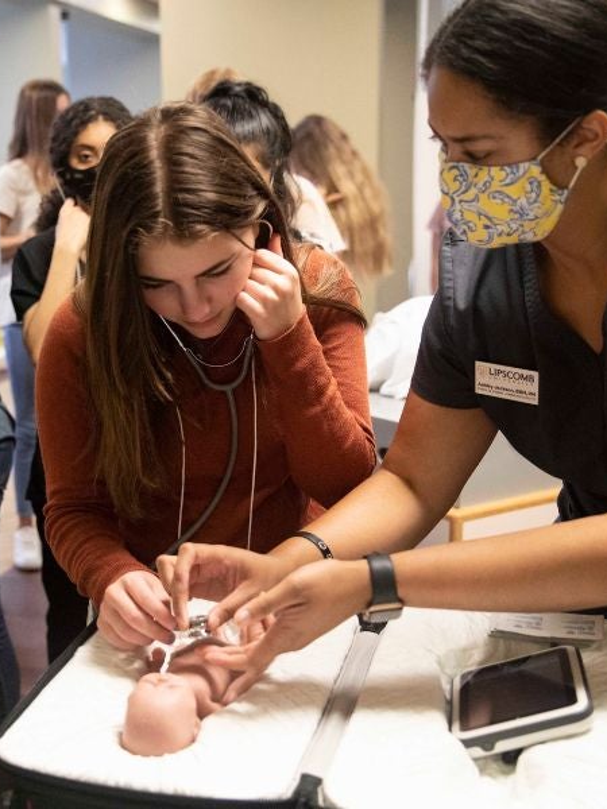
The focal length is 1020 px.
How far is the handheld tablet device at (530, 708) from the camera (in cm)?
91.9
